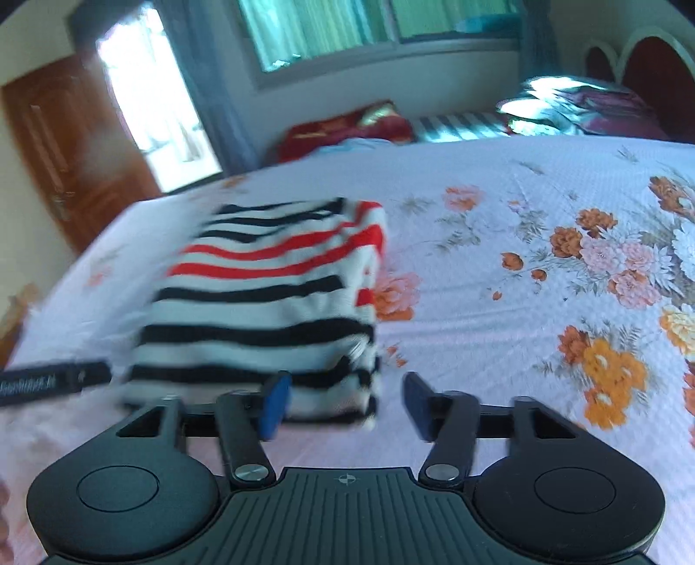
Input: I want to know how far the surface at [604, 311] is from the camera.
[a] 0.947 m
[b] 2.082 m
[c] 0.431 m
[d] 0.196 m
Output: [d] 0.196 m
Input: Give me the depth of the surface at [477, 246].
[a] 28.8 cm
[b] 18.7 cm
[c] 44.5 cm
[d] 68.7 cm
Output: [a] 28.8 cm
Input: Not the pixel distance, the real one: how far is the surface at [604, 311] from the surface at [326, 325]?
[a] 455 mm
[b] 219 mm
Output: [b] 219 mm
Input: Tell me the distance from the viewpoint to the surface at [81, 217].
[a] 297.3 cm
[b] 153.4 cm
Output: [b] 153.4 cm
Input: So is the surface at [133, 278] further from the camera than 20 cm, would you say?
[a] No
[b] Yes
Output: [b] Yes
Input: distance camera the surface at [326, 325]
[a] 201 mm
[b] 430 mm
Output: [a] 201 mm
